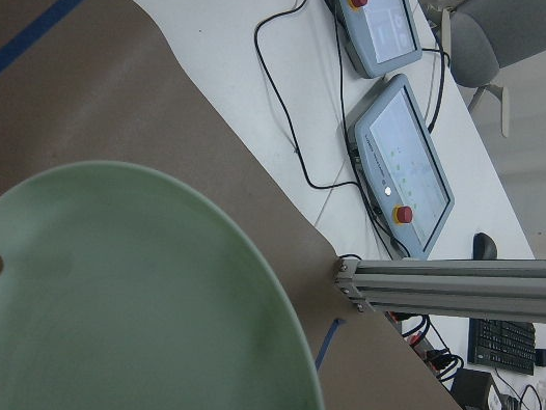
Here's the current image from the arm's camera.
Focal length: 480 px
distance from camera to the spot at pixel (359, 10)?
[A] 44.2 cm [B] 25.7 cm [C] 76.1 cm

C

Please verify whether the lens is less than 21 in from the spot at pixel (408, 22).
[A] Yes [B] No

B

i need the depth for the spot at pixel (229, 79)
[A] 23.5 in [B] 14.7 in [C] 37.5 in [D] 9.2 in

A

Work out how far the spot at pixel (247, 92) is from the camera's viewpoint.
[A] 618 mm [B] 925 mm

A

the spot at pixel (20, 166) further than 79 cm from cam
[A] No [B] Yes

A

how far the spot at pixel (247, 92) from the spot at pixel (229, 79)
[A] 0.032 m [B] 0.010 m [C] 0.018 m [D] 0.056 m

A

